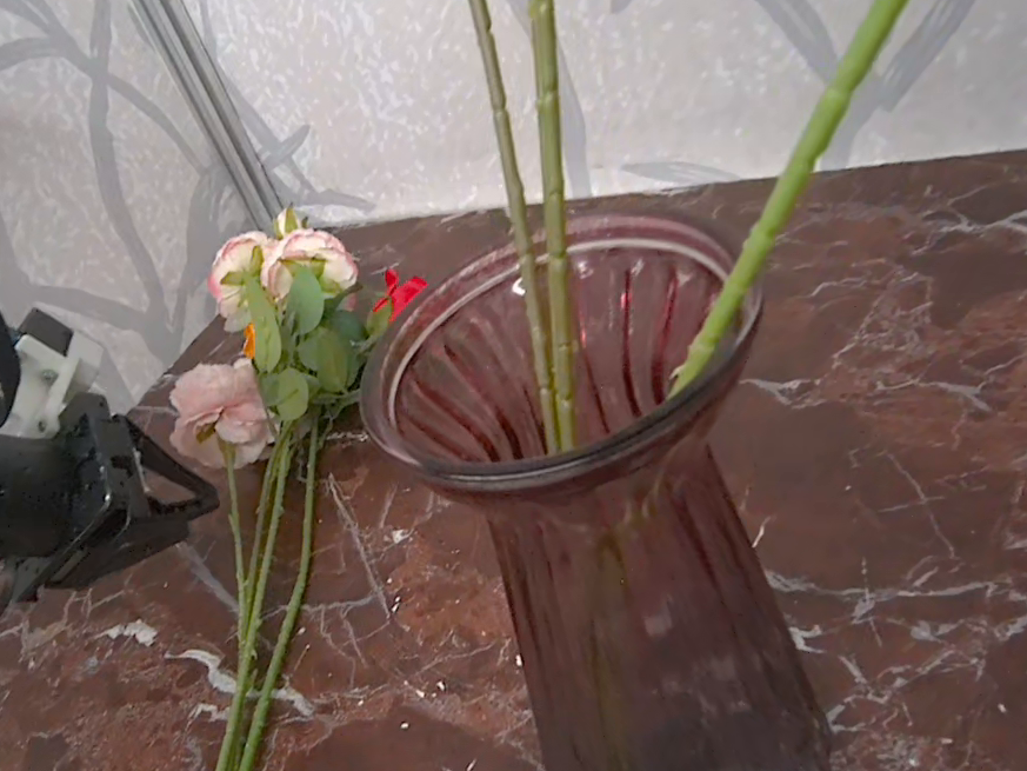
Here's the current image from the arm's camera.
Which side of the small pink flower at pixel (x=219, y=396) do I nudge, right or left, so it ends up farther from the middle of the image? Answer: Right
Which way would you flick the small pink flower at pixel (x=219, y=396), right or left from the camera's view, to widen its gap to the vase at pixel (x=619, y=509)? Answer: Left
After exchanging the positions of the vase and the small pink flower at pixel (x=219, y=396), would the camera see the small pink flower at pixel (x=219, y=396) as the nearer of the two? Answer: Yes
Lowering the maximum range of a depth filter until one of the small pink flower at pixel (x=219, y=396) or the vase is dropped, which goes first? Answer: The small pink flower
